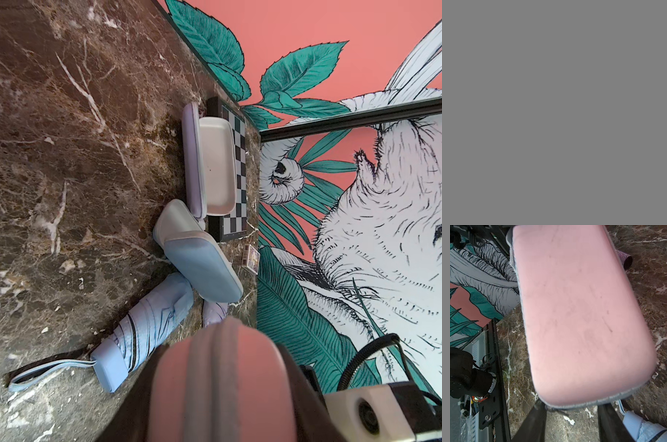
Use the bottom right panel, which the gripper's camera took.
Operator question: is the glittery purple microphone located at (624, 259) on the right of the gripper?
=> yes
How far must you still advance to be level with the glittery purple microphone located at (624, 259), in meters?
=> 0.342 meters
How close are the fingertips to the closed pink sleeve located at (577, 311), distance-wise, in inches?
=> 2.4 inches
